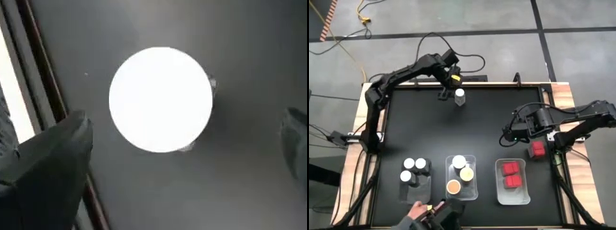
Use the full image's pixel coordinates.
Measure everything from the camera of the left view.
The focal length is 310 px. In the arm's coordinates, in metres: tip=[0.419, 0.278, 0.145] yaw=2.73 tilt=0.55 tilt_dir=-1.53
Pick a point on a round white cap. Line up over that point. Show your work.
Round white cap: pixel (160, 99)
Going straight down, the gripper lands at: (194, 124)
Offset right in the picture ≈ -0.013 m
Offset up in the picture ≈ 0.011 m
Picture right, in the arm's axes = (cos(yaw), sin(yaw)) = (cos(2.73), sin(2.73)) = (-0.916, 0.400)
Picture up, in the arm's axes = (-sin(yaw), cos(yaw)) = (-0.400, -0.916)
Move = offset right · picture right + offset up · picture up = -0.013 · (-0.916, 0.400) + 0.011 · (-0.400, -0.916) = (0.008, -0.015) m
Goal = tip + move = (0.419, 0.278) + (0.008, -0.015) = (0.427, 0.263) m
Distance to move = √(0.008² + (-0.015)²) = 0.017 m
Lined up before moving (within 0.02 m)? 0.017 < 0.02, so yes
